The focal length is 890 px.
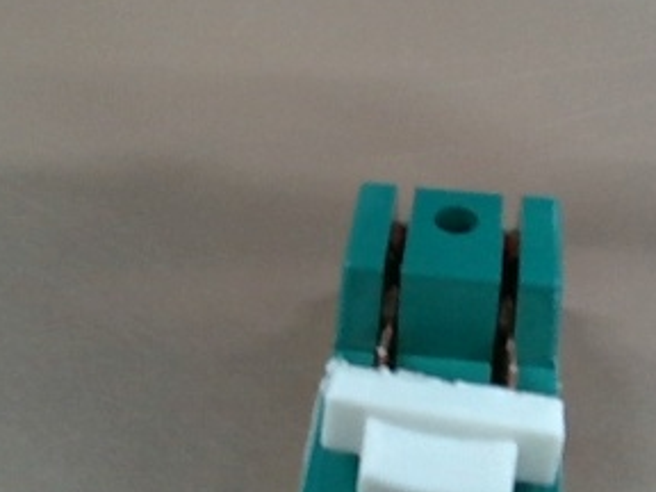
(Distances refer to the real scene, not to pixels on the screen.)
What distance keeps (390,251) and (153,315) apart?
79mm

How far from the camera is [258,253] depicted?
9.57 inches

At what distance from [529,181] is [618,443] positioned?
3.94 inches

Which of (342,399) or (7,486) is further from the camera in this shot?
(7,486)

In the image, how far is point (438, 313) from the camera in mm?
163

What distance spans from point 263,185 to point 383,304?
10.7 cm

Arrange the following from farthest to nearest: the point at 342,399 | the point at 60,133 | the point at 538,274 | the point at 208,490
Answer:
1. the point at 60,133
2. the point at 208,490
3. the point at 538,274
4. the point at 342,399

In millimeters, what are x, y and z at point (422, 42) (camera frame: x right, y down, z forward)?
(36, -76, 337)

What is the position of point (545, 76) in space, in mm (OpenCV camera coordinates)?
(78, -60, 315)

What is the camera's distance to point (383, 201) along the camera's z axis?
17.9 centimetres

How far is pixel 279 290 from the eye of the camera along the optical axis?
231 millimetres

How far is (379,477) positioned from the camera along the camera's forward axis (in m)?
0.13

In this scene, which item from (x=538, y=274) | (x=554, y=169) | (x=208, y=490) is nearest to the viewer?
(x=538, y=274)

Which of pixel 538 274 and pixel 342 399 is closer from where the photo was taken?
pixel 342 399

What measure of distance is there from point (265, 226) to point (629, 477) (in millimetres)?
121

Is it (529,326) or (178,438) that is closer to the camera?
(529,326)

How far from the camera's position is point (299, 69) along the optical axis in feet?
1.06

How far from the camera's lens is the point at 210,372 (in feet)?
0.69

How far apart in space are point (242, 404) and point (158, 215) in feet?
0.25

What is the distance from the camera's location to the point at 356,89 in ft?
1.02

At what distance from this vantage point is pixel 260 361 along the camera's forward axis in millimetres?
212

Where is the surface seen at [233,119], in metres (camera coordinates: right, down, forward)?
(-0.031, -0.041, 0.297)

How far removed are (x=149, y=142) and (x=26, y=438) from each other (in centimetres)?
11.8
